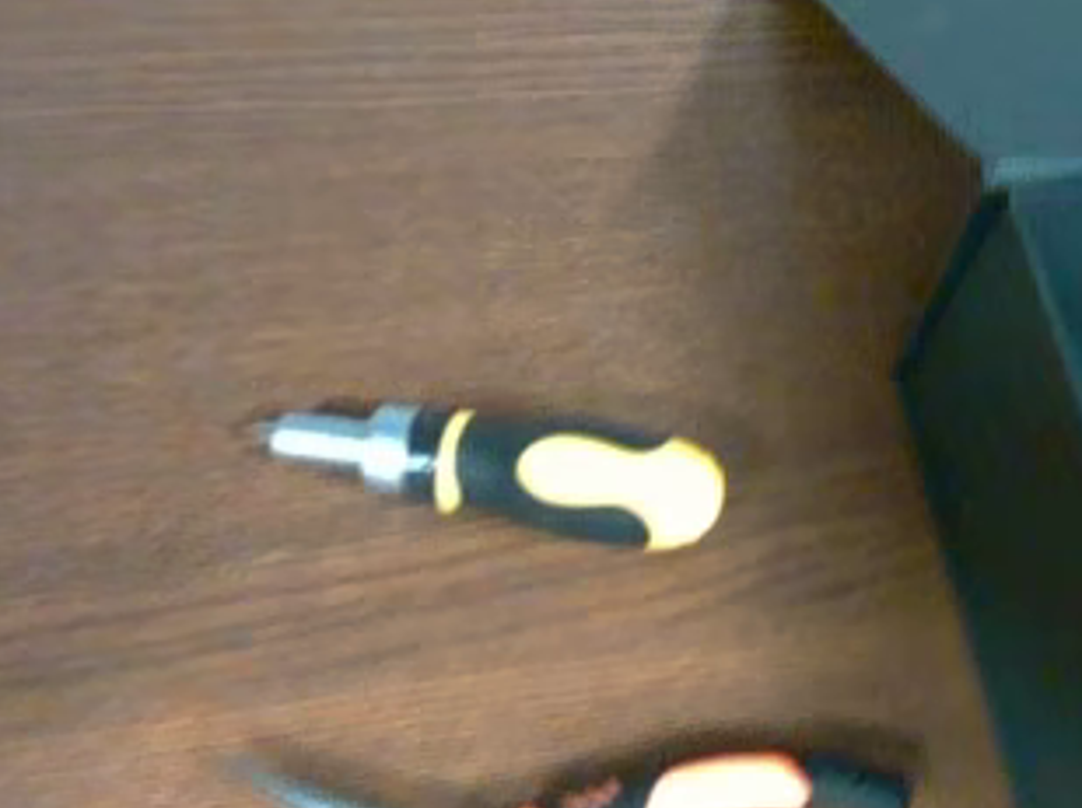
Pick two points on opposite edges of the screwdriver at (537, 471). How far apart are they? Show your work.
Actual size: about 11.7 cm
Edge pixels: (261, 426), (724, 503)
Size in pixels = sqrt((724 - 261)^2 + (503 - 426)^2) = 469 px
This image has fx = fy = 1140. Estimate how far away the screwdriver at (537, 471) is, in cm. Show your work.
Depth = focal length * actual size / size in pixels = 1140 * 11.7 / 469 = 28.4 cm
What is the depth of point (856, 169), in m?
0.344
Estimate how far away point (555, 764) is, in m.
0.272
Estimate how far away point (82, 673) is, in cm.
26.7
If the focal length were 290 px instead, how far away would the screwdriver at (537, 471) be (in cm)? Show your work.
Depth = focal length * actual size / size in pixels = 290 * 11.7 / 469 = 7.2 cm
